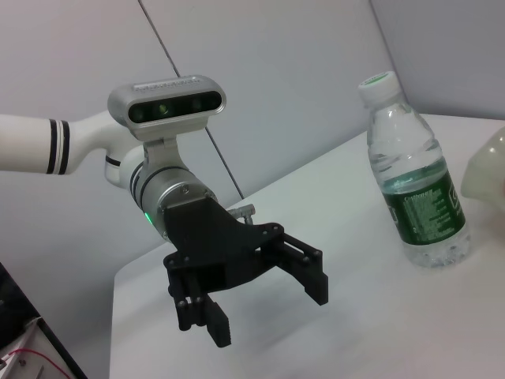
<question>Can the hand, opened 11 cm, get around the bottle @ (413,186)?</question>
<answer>Yes.</answer>
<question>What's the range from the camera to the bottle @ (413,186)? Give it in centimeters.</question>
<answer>About 40.4 cm.</answer>
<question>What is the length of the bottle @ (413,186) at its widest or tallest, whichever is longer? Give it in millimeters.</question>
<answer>About 178 mm.</answer>
